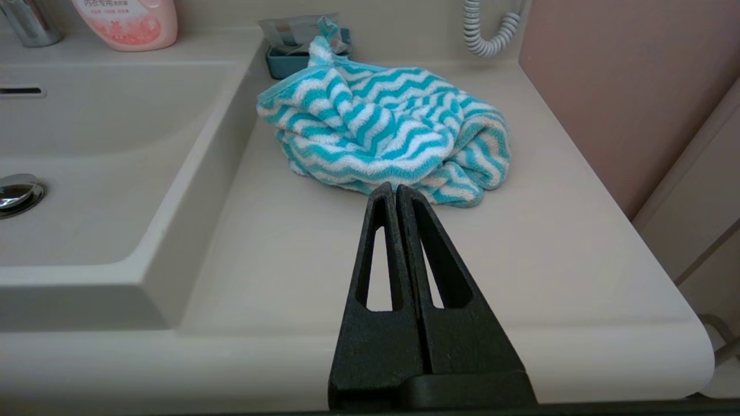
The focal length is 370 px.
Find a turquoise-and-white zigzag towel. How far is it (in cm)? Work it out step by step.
Location: (378, 125)
Endpoints: (282, 80), (491, 188)
Span in the image = √((491 − 282)² + (188 − 80)²) = 235 px
True span ≈ 21.3 cm
Distance = focal length × true span ÷ span in the image = 370 × 21.3 ÷ 235 = 33.5 cm
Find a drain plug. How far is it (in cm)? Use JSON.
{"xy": [21, 189], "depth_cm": 43.7}
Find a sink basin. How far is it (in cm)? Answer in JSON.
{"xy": [124, 130], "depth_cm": 47.4}
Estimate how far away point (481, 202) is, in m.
0.353
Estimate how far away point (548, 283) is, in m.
0.290
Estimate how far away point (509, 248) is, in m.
0.316
